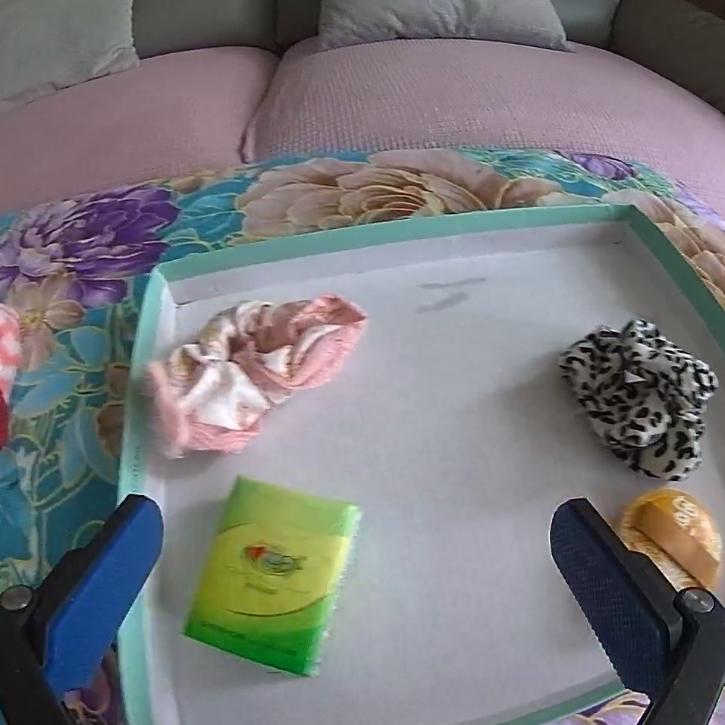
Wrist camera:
How far would I have to move to get from the pink seat near column 420, row 107 to the leopard scrunchie near column 641, row 396 in a straight line? No need to be exact. Tell me briefly.
=> They're about 382 millimetres apart.
Hey, how wide's the pink scrunchie near column 253, row 369? No need to be exact. Tell me briefly.
=> About 50 millimetres across.
Tell me how far into the scene the green tissue pack sits, measured from the camera. No need to be exact. Tell me briefly.
=> 141 millimetres.
Work out which of the leopard scrunchie near column 641, row 396 and the orange packet is closer to the camera. Tell me briefly.
=> The orange packet sits closer.
Now determine: the pink scrunchie near column 253, row 369 or the pink seat, which is farther from the camera? Tell me briefly.
=> Looks like the pink seat.
